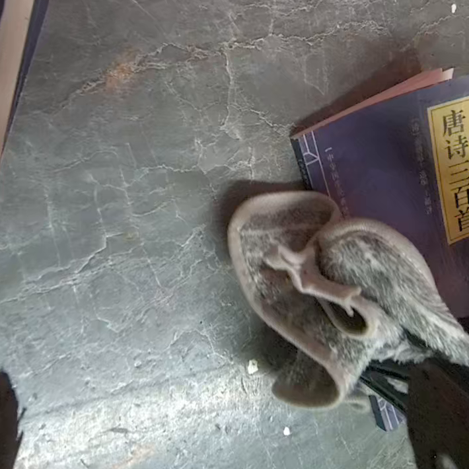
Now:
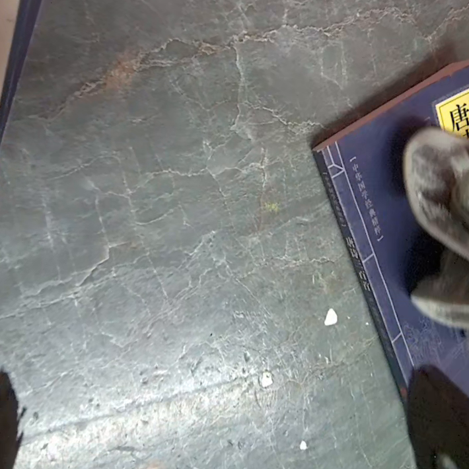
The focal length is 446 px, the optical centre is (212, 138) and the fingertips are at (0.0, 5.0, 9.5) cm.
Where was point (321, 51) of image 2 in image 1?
[304, 59]
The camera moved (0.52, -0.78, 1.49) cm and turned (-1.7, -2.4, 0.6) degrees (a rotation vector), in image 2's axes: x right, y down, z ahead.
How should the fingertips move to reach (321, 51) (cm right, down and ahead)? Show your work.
Same point in image 1: (304, 59)
Lens distortion: small
Without the rotation = (304, 59) rotated by (1.7, 2.4, -0.6) degrees = (323, 43)
Shift in y = 43 - 51 = -8 px, too small to triangulate
Depth by eye: about 25.2 cm
Right of the camera: about 6.1 cm
Down from the camera: about -4.6 cm
From the fingertips = (right, down, depth) - fingertips = (6.1, -4.6, 25.2) - (0.0, 5.0, 9.5) = (6.1, -9.6, 15.7) cm
Is that point where the fingertips would close? no
